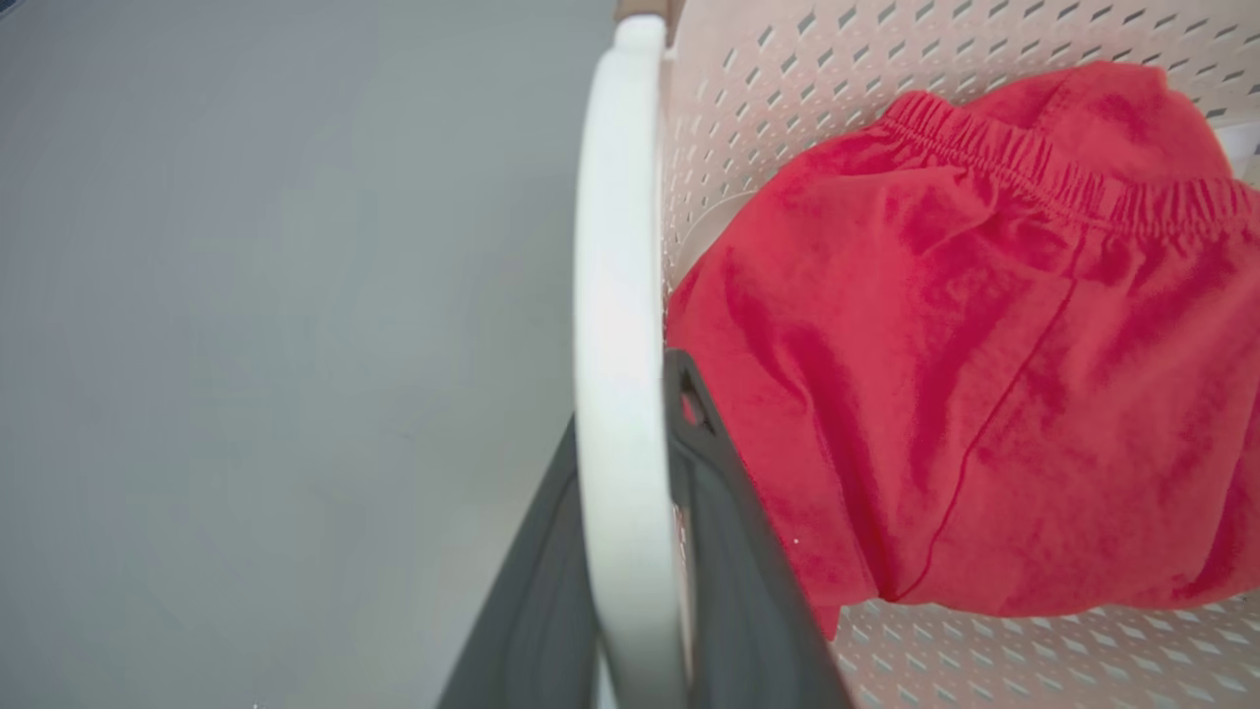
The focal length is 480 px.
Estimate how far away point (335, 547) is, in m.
0.196
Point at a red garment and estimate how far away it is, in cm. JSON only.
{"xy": [965, 311], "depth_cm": 14.2}
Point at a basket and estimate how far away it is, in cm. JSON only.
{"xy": [736, 80], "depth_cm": 13.0}
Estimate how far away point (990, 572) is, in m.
0.145
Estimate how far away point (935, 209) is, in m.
0.140
